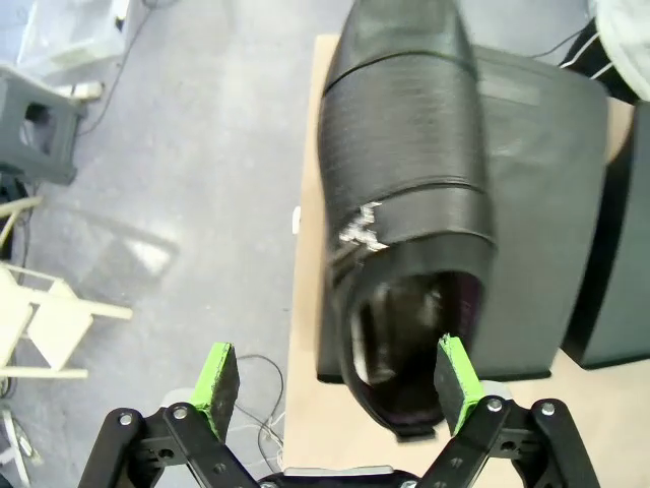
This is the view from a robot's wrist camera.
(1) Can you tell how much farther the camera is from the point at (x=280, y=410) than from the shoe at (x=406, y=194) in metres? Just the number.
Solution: 1.07
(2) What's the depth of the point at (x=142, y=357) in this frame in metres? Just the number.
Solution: 1.23
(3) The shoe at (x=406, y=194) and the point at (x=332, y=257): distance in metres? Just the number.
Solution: 0.05
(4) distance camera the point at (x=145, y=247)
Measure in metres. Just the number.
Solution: 1.22
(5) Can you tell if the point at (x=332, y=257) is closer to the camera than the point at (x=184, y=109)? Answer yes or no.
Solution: yes
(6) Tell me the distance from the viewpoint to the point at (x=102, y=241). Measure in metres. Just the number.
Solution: 1.23
